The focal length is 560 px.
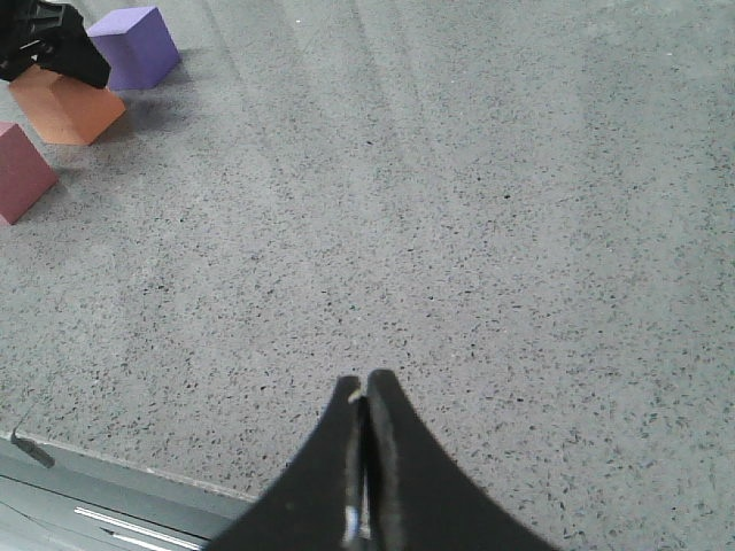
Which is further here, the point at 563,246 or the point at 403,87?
the point at 403,87

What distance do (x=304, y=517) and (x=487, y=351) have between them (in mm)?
230

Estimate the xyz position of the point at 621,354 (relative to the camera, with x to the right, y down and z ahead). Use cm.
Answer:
(12.2, 4.3, 26.9)

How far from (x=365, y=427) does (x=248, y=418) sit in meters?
0.213

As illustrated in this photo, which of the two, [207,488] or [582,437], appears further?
[207,488]

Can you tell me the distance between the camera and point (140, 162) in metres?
0.493

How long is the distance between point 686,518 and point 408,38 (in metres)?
0.460

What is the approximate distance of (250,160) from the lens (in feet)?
1.502

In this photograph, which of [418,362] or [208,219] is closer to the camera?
[418,362]

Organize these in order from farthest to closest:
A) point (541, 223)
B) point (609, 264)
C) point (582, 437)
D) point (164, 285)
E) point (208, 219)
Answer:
point (208, 219), point (164, 285), point (541, 223), point (609, 264), point (582, 437)

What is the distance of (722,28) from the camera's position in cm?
43.9

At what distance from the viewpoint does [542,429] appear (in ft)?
0.827

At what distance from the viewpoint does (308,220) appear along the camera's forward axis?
38.9cm

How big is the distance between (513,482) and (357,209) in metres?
0.206

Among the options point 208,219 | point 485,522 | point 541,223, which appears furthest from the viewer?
point 208,219

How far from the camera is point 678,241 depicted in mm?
307

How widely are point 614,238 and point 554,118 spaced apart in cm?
12.5

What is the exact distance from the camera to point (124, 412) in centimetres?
31.0

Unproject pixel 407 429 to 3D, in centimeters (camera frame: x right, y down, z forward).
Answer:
(0.7, 2.6, 8.9)

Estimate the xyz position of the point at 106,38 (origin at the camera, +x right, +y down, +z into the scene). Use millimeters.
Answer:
(-254, -221, 564)

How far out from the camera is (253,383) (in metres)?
0.304

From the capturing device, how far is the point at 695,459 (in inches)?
9.05

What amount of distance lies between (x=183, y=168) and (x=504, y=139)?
0.852 ft
